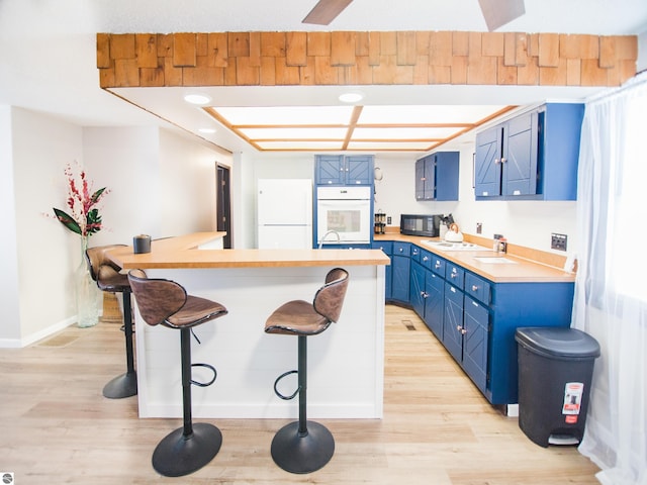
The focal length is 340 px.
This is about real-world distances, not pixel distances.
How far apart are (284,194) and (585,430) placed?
12.4ft

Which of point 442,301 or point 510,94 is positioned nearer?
point 510,94

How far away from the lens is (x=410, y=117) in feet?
9.44

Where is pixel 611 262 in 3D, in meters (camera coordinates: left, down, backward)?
(-1.67, 0.11, -1.95)

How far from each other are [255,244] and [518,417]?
417 cm

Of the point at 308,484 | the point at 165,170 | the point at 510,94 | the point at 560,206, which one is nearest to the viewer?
the point at 308,484

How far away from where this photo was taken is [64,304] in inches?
149

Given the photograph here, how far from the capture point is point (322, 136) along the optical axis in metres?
3.65

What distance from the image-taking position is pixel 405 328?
387cm

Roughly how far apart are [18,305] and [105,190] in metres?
1.44

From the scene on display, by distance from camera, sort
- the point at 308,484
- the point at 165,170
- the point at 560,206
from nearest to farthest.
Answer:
the point at 308,484, the point at 560,206, the point at 165,170

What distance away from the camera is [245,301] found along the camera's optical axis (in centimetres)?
222

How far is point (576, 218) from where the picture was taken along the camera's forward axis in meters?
2.32

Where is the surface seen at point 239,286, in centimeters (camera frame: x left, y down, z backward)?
(55, 29, -221)

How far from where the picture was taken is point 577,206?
2.21 metres

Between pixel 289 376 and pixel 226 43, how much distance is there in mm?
2113

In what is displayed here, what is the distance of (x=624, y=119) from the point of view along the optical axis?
1.91 m

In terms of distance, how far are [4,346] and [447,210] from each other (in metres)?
5.37

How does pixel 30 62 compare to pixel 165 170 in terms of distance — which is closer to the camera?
pixel 30 62

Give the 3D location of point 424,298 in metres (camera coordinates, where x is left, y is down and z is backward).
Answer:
(-1.18, 0.66, -3.96)

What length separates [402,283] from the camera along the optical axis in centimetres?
457

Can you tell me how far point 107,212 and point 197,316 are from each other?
9.67 feet
